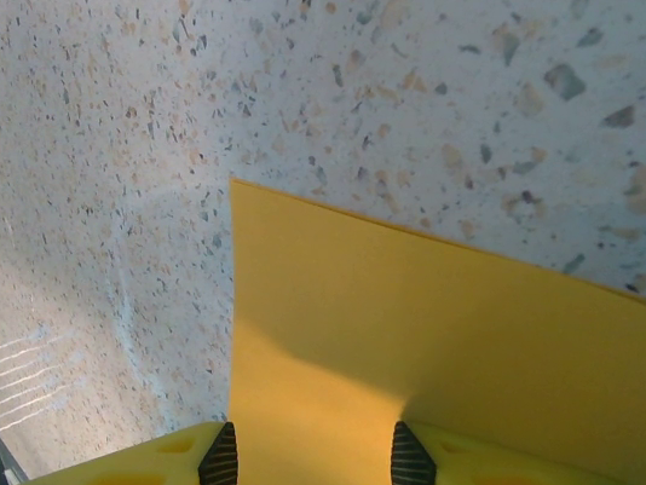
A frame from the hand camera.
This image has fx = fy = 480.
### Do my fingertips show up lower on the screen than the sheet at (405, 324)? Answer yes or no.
Yes.

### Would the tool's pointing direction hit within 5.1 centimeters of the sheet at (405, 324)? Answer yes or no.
Yes.

